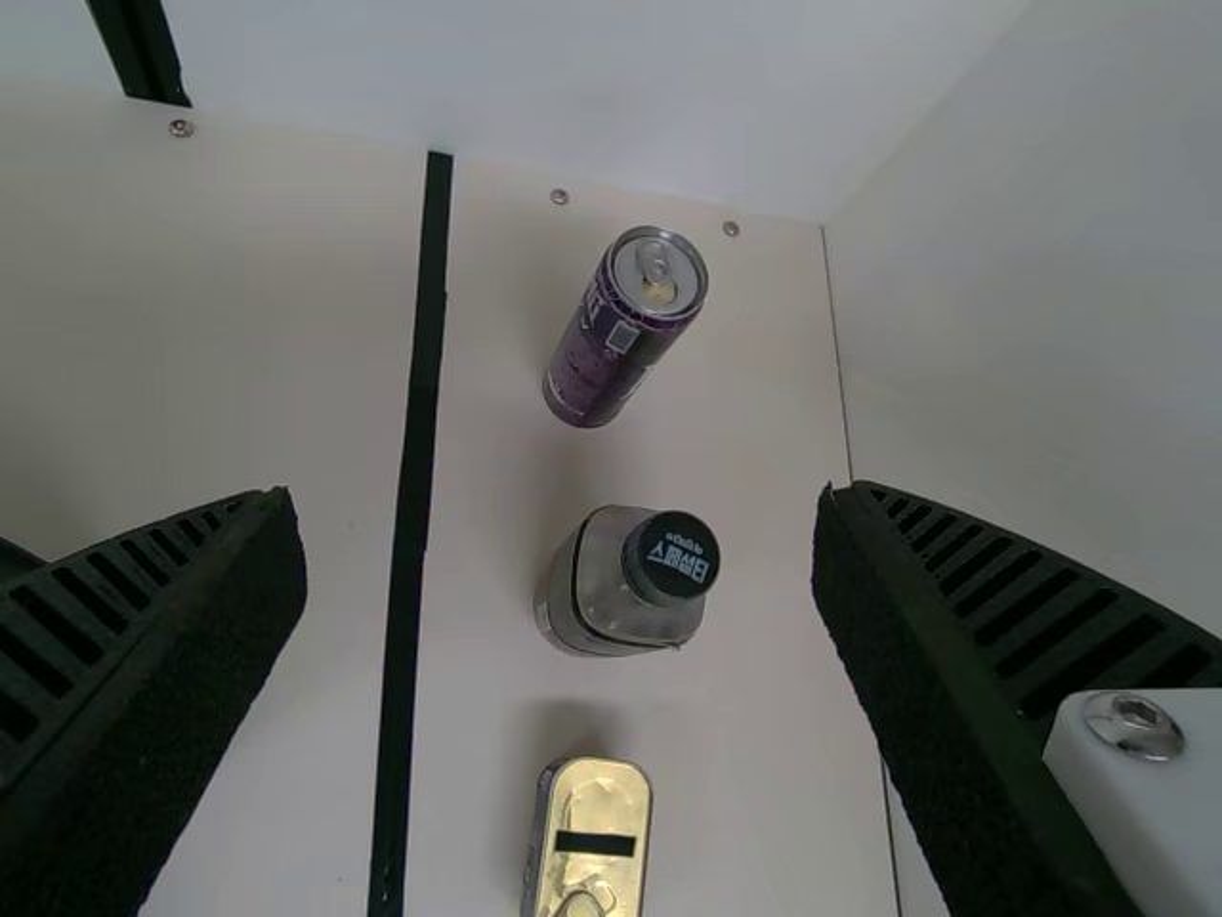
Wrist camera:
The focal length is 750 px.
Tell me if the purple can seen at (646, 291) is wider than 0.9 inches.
Yes.

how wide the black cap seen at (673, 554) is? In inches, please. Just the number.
1.6

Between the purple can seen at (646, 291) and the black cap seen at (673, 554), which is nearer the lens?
black cap

